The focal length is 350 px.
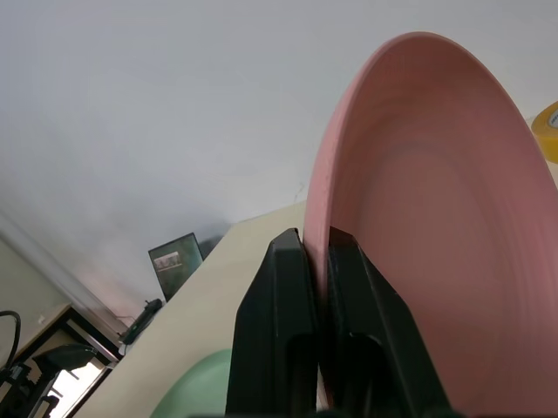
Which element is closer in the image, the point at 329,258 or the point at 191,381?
the point at 329,258

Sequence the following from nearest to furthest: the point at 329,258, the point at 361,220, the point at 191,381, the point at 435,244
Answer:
the point at 329,258 → the point at 361,220 → the point at 435,244 → the point at 191,381

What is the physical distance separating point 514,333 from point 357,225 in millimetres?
114

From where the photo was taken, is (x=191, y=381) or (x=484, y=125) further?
(x=191, y=381)

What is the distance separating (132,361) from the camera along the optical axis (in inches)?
27.23

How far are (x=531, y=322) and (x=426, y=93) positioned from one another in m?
0.128

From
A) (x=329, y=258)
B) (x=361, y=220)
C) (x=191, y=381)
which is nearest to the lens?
(x=329, y=258)

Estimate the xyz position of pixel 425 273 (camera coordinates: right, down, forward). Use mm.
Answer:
(68, 29, 154)

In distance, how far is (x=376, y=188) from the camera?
0.141 metres

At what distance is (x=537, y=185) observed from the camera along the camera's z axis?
183mm

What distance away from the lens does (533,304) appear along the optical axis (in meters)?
0.178

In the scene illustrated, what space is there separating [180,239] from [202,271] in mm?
271

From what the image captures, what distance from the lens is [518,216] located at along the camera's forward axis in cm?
18.7

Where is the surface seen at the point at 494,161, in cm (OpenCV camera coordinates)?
(11.7, -2.6, 18.2)

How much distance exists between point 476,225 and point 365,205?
0.276ft

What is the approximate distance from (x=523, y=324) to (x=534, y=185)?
73 mm

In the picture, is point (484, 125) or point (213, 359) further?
point (213, 359)

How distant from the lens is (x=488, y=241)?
0.600 ft

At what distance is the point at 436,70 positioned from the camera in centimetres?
14.6

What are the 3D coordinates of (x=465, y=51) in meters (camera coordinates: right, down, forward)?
(0.082, -0.069, 0.148)

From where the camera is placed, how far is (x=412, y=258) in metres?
0.150

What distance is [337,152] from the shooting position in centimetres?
8.0

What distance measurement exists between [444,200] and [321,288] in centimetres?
12.4
